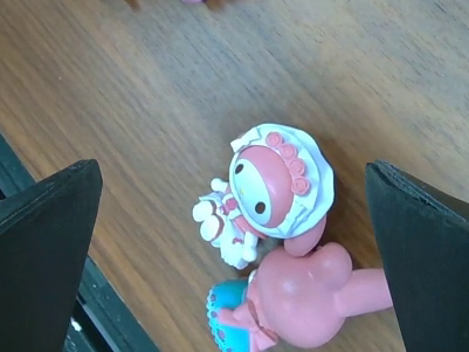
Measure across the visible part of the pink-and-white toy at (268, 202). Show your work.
Actual size ≈ 6.4 cm
Edges: (232, 264), (308, 135)
Size in the image = √((308 - 232)² + (264 - 135)²) = 150 px
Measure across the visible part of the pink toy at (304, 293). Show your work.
Actual size ≈ 6.7 cm
Edges: (216, 343), (352, 267)
Size in the image = √((352 - 216)² + (343 - 267)²) = 156 px
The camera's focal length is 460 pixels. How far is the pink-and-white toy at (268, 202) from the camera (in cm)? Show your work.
Depth = focal length · actual size / size in the image = 460 · 6.4 / 150 = 19.6 cm
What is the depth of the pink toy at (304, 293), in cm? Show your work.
Depth = focal length · actual size / size in the image = 460 · 6.7 / 156 = 19.8 cm
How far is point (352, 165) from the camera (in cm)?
21.3
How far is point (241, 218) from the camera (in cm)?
19.6
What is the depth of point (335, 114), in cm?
21.5
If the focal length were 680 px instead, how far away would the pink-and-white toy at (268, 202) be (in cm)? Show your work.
Depth = focal length · actual size / size in the image = 680 · 6.4 / 150 = 29.0 cm
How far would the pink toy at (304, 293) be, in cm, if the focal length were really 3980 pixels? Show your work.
Depth = focal length · actual size / size in the image = 3980 · 6.7 / 156 = 170.9 cm
